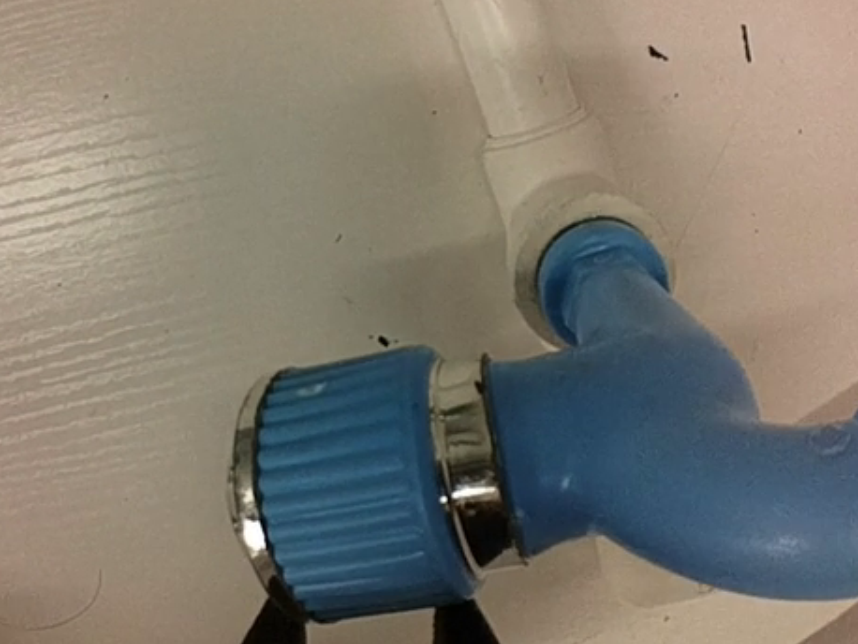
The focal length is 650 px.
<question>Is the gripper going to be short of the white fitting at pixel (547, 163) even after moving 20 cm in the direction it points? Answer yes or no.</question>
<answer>No</answer>
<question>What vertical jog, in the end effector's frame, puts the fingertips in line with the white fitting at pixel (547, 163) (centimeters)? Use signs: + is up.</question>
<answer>4.5</answer>
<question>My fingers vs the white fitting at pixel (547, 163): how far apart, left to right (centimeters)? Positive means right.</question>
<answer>4.3</answer>
